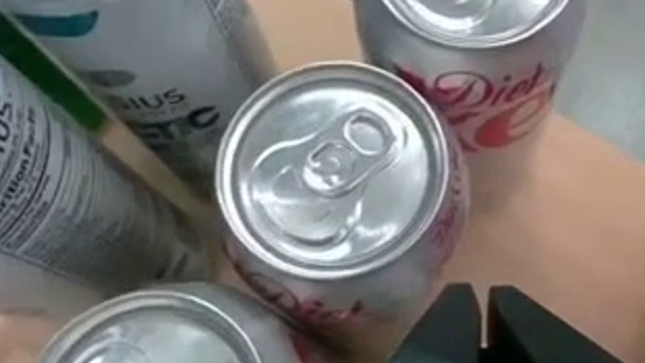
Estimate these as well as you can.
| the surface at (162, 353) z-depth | 0.15 metres |
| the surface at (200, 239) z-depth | 0.27 metres |
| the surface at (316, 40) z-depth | 0.31 metres |
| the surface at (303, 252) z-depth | 0.15 metres |
